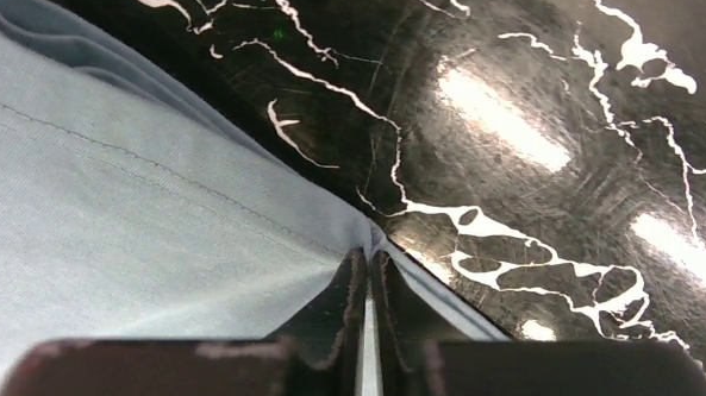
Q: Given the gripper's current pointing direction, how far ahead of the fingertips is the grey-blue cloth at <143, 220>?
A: That'd be 1.2cm.
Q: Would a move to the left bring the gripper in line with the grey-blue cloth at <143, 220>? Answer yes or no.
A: Yes.
